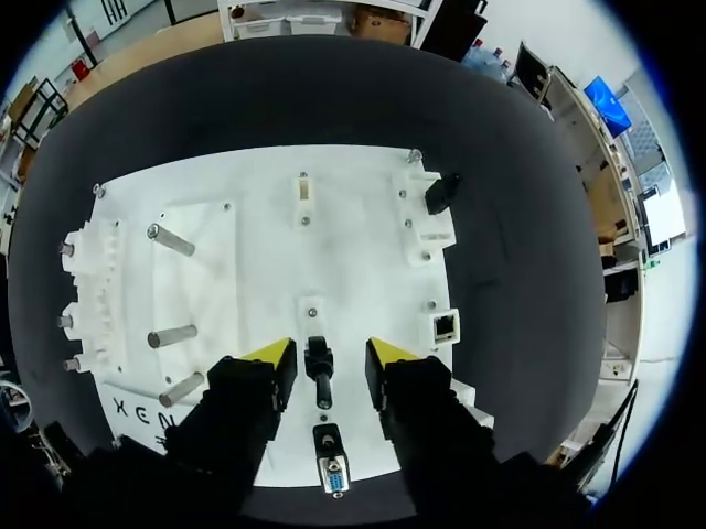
dist the white board @ column 255, row 244 to point column 186, row 303 - 2.3 in
dist point column 388, row 403 to point column 506, row 306 - 6.2 in
dist point column 429, row 218 to point column 151, row 231 - 5.9 in
